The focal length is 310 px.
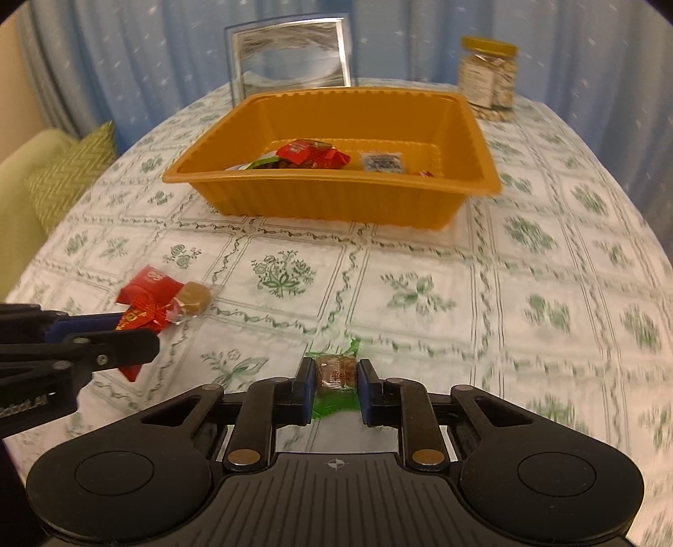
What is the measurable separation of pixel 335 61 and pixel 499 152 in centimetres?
31.2

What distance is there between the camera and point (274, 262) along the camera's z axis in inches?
9.33

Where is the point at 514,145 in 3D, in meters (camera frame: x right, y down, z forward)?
(0.240, -0.196, 0.341)

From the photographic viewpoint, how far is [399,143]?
0.343 meters

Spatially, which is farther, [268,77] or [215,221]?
[268,77]

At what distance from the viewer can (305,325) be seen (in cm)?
19.9

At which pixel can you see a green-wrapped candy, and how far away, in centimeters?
(336, 371), 12.9 centimeters

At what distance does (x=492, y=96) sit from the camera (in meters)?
0.370

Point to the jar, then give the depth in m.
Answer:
(487, 77), 0.351 m

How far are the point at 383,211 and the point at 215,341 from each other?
0.512ft

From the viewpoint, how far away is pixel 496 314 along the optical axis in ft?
0.622

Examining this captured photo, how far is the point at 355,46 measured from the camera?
21.63 inches

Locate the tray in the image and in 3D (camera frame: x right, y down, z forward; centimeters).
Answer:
(319,205), at (-1.3, -6.8, 24.5)

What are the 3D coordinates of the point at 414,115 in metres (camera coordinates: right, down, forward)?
(0.092, -0.204, 0.318)

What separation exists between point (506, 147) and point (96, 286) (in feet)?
1.640

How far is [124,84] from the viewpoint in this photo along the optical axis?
737 millimetres

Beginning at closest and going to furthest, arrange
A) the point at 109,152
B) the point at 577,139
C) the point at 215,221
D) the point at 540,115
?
the point at 215,221 → the point at 577,139 → the point at 540,115 → the point at 109,152

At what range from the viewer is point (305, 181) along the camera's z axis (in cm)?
21.7

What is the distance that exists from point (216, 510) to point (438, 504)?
38 mm

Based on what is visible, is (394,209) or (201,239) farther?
(201,239)

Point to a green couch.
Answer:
[15,203]
